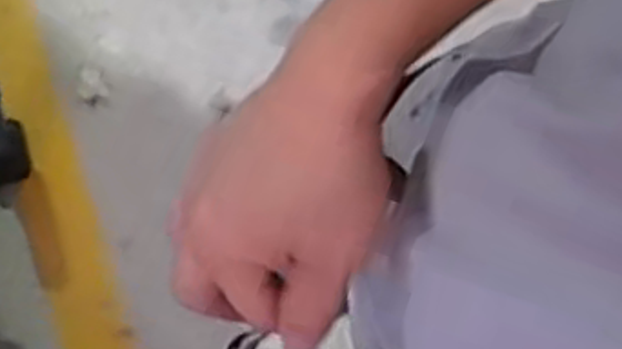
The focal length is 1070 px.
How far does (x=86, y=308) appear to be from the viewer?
151.3 cm

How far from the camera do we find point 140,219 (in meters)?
1.58

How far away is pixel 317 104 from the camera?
437 millimetres

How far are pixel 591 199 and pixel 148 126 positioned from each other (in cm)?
130.2

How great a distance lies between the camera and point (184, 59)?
1.64 metres

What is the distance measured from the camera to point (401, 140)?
0.70 metres

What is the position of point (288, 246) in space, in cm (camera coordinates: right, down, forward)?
(-1.0, 3.0, 45.5)

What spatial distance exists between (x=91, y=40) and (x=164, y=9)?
0.13m

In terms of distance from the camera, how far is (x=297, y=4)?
5.499ft

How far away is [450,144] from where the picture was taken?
1.510ft

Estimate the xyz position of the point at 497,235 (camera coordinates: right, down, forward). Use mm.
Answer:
(70, 23, 415)

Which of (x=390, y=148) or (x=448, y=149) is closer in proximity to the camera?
(x=448, y=149)

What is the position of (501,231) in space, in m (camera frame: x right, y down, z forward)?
(0.071, 0.021, 0.413)

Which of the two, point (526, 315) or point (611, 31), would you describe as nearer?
point (611, 31)

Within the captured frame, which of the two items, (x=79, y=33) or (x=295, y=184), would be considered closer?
(x=295, y=184)

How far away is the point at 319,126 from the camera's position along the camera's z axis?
439 mm

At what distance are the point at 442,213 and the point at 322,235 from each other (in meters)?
0.05

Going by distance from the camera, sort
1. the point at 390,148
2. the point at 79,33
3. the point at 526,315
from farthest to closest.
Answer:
1. the point at 79,33
2. the point at 390,148
3. the point at 526,315

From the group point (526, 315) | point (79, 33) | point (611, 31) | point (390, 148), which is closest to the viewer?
point (611, 31)

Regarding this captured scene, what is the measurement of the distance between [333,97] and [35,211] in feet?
3.89

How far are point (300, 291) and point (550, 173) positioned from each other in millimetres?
131

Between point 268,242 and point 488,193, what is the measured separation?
0.311 feet

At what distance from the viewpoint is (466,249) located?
437 mm
